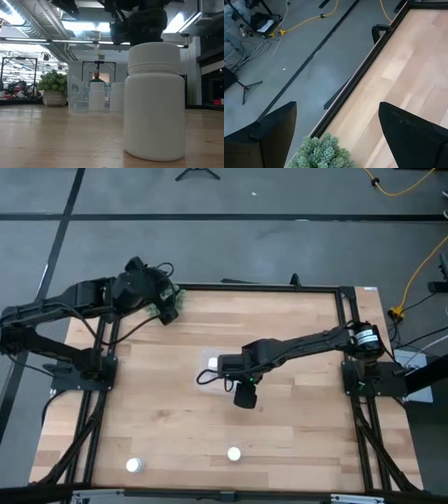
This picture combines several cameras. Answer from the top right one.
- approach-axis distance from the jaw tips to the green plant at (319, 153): 0.150m
